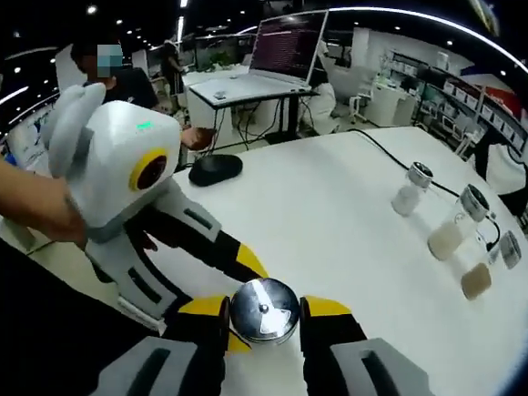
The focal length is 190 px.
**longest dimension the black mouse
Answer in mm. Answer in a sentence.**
The true length of the black mouse, not its pixel size, is 100 millimetres.

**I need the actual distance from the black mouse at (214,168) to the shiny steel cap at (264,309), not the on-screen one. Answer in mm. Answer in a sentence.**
A straight line from the black mouse to the shiny steel cap would be 269 millimetres long.

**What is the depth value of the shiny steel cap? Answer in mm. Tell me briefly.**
The depth of the shiny steel cap is 106 millimetres.

